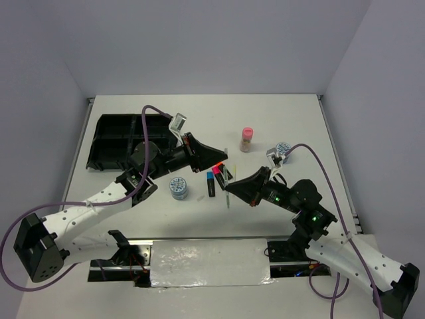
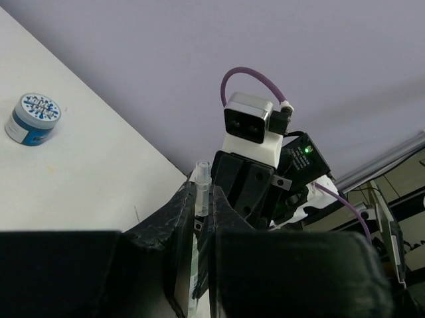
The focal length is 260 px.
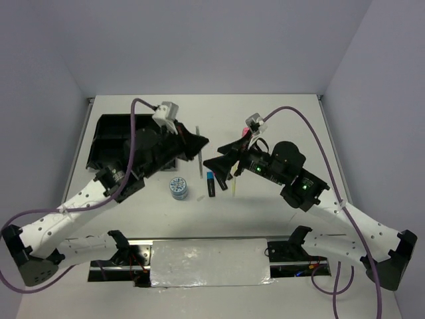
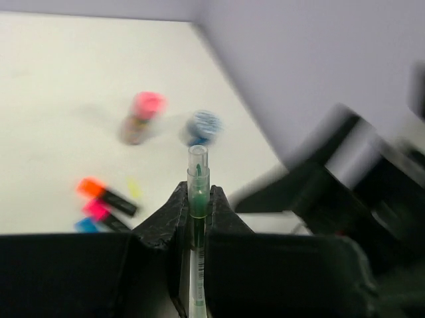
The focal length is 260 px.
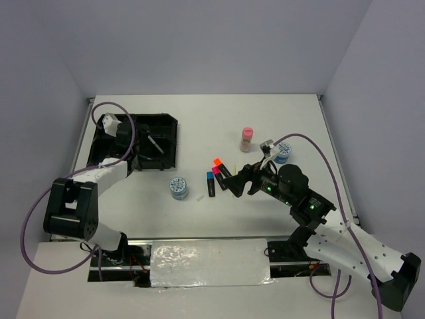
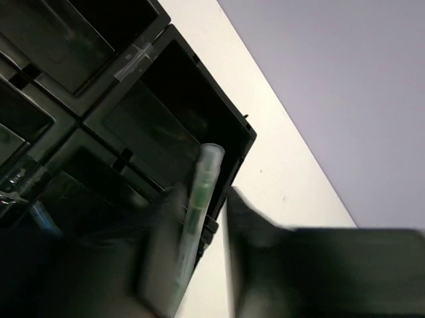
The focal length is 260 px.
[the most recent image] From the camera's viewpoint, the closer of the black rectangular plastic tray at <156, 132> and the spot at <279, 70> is the black rectangular plastic tray at <156, 132>.
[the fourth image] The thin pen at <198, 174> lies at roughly eleven centimetres from the camera.
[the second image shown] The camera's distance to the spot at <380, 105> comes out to sixty-two centimetres.
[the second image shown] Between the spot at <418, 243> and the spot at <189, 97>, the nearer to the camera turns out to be the spot at <189, 97>.
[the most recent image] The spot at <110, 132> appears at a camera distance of seventeen centimetres.
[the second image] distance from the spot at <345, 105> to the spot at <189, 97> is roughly thirty-nine centimetres
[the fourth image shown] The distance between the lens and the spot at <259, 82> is seventy-eight centimetres.
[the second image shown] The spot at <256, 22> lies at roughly fifty-eight centimetres from the camera.
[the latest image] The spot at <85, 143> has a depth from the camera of sixteen centimetres.
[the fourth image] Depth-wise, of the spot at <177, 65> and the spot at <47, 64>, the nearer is the spot at <47, 64>.
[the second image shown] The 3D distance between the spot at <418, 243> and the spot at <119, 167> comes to three hundred four centimetres.
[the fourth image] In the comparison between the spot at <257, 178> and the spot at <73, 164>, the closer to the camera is the spot at <73, 164>.
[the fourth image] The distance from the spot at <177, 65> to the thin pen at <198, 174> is sixty-six centimetres.
